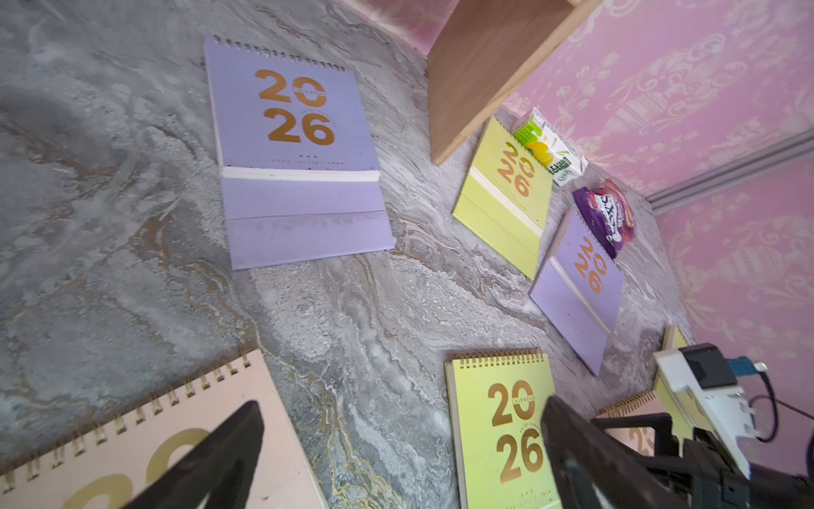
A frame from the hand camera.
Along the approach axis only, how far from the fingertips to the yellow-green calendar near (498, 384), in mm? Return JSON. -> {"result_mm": 147}
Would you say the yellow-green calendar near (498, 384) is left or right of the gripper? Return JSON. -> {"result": "right"}
